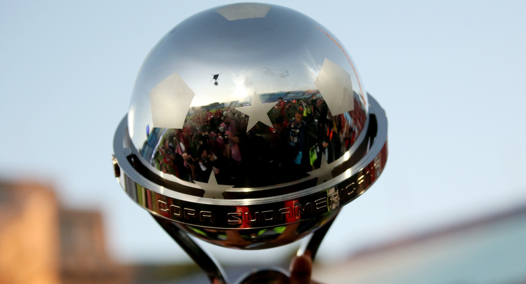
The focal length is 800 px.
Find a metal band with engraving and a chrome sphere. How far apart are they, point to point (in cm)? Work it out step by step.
Metal band with engraving: pixel (257, 207), depth ≈ 71.0 cm
Chrome sphere: pixel (248, 127), depth ≈ 70.0 cm
Difference in the image plane ≈ 7.1 cm
Depth difference = 71.0 - 70.0 = 1.0 cm
Total distance = √(difference in the image plane² + depth difference²) = √(7.1² + 1.0²) = 7.2 cm
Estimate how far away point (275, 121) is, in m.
0.70
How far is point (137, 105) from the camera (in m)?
0.76
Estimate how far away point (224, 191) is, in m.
0.71
